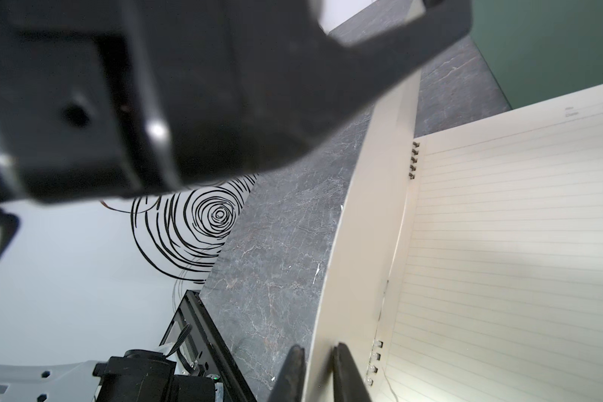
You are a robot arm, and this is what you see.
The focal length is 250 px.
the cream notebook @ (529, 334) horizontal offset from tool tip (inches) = 5.3 right
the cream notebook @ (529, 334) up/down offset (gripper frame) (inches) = 2.0 down
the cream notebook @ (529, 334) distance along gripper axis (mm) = 51
